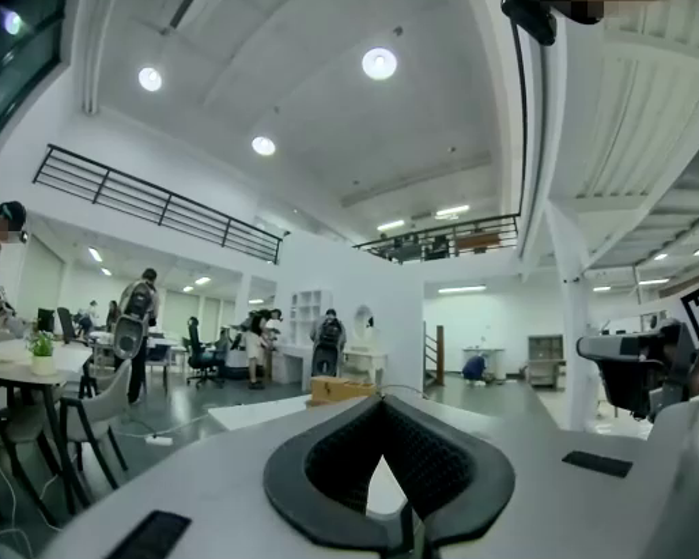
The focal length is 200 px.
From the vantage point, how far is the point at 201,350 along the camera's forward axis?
2966 millimetres

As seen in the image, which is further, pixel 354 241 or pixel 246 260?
pixel 354 241

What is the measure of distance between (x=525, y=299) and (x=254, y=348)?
5.970 m

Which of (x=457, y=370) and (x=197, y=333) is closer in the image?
(x=197, y=333)

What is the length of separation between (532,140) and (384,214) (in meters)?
7.047

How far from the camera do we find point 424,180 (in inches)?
235.68

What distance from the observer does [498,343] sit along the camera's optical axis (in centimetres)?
400.9

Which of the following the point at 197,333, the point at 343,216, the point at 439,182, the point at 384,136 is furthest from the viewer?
the point at 343,216

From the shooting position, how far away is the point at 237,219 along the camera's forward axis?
4.814 meters

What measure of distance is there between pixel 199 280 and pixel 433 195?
7.940m

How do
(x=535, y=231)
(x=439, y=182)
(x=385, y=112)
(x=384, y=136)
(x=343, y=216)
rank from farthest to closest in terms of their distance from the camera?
1. (x=343, y=216)
2. (x=439, y=182)
3. (x=384, y=136)
4. (x=385, y=112)
5. (x=535, y=231)

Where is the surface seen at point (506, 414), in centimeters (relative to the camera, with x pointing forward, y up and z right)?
(182.0, -169.1, 193.5)

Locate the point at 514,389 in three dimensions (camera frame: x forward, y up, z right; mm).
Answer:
(2746, -2016, 2992)

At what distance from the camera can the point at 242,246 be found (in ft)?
16.629

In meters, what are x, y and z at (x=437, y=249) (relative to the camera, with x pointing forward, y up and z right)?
(4.955, 0.795, 2.226)

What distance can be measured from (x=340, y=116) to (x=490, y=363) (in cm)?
693.5

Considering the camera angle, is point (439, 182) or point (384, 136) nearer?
point (384, 136)

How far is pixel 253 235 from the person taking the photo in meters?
5.127

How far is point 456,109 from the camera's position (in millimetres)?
3726

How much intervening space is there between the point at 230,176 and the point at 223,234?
1.597m

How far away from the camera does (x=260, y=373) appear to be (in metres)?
3.799

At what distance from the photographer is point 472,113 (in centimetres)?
369.6

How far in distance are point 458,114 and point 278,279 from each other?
6119mm
